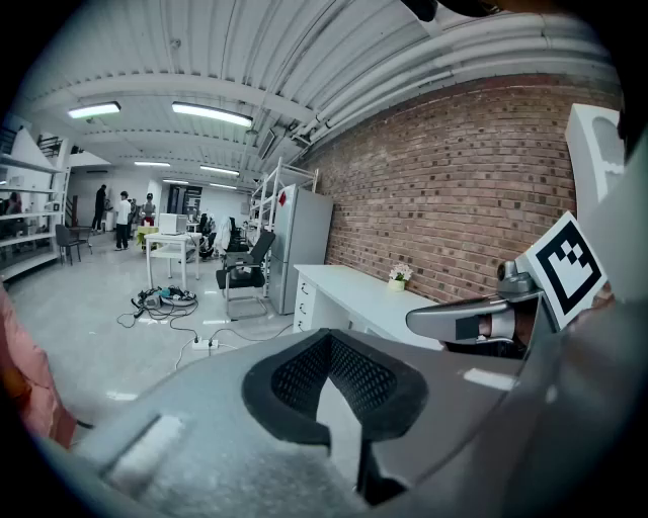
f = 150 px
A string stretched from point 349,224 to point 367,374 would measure 1662mm.
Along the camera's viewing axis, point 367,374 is 67mm out.
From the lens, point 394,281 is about 1016mm away.
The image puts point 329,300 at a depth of 1163mm.
